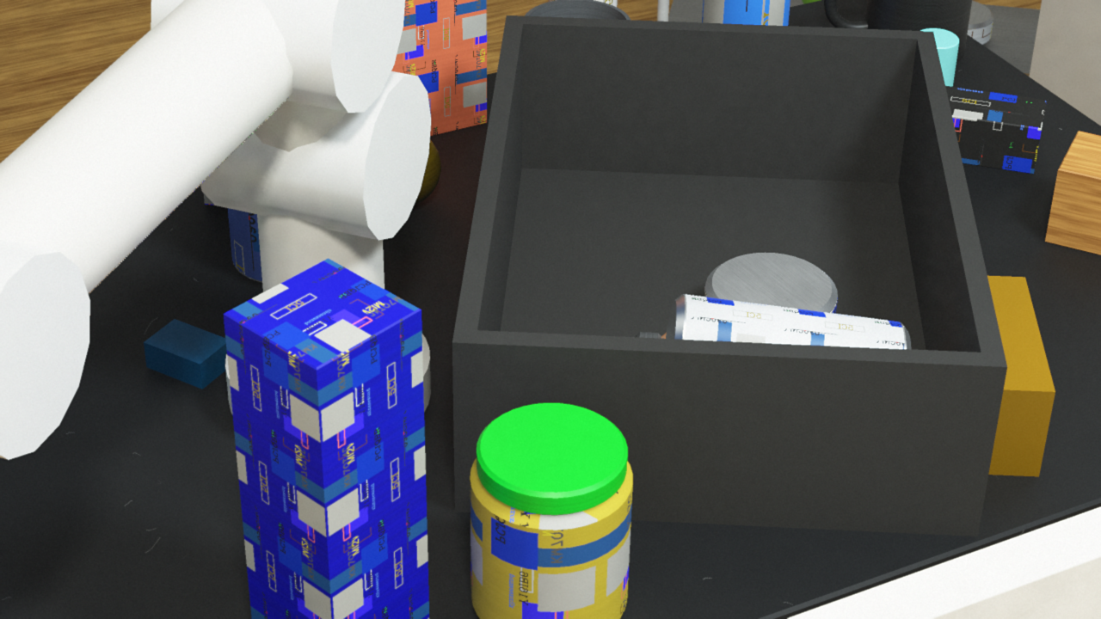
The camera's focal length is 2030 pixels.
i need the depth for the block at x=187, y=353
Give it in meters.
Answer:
About 1.26 m.
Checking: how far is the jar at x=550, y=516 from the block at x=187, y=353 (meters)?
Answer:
Looks like 0.34 m.
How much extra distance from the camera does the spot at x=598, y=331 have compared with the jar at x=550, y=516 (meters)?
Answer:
I'd say 0.29 m.
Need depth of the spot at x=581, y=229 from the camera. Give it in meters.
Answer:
Maybe 1.42 m.
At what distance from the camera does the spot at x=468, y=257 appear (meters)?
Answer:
It's about 1.18 m away.
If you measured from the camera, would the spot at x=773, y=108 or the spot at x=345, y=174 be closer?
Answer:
The spot at x=345, y=174.
